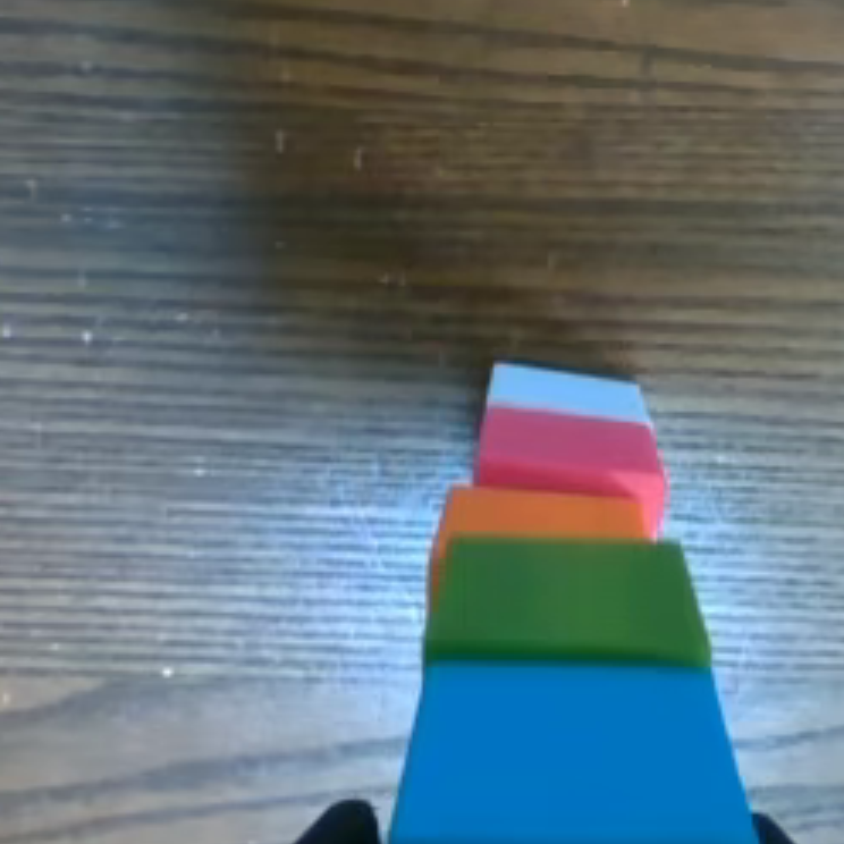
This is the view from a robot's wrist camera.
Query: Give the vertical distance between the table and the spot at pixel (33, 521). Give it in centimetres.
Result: 0.0cm
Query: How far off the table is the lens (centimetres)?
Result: 19.4cm
